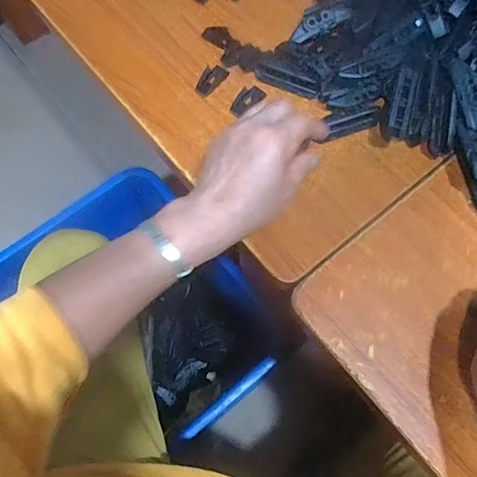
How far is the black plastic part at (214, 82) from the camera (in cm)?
47.1
